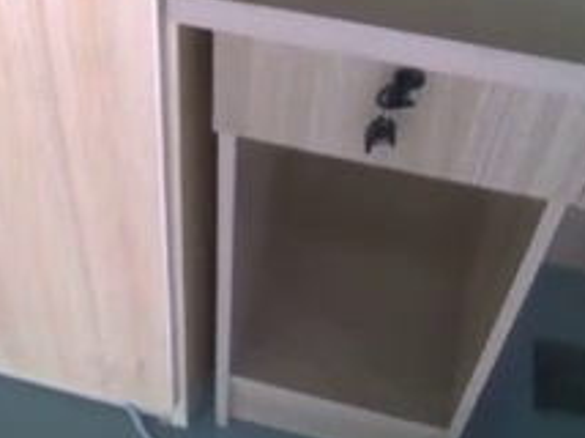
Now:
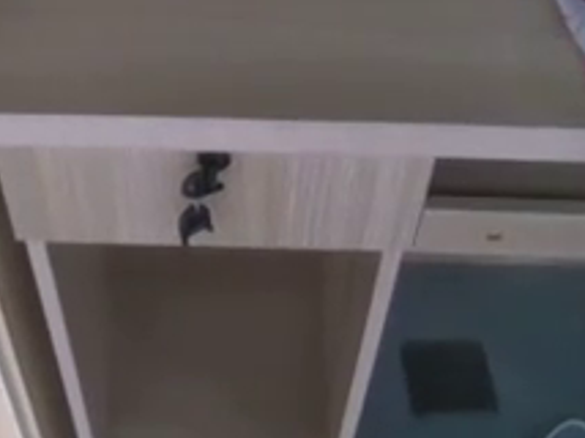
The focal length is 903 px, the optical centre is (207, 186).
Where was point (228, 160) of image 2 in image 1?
[422, 79]
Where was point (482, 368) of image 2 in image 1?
out of view
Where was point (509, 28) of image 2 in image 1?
out of view
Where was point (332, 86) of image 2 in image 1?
[534, 27]
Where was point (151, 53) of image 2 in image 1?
out of view
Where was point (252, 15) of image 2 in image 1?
out of view
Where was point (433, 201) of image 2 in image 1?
out of view
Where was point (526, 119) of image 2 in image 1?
out of view
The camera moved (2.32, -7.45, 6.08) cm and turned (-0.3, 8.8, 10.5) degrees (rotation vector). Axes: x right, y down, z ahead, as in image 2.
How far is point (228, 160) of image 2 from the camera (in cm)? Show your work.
Match in image 1: (422, 79)
Lens distortion: small
With the camera's turn undone = (422, 79) rotated by (0.3, -8.8, -10.5) degrees = (258, 53)
Parallax in y = 53 - 160 = -107 px
Pixels from centre = 53 - 186 = -133 px
Depth = (focal length * move down - pixels from centre * move ahead) / parallax = (903 * (-7.45) - (-133) * 6.08) / (-107) = (-6727.35 - (-808.64)) / (-107) = -5918.71 / (-107) = 55.3 cm
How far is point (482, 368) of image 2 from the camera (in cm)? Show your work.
Match in image 1: out of view, so can't triangulate
Depth ~ 111.3 cm
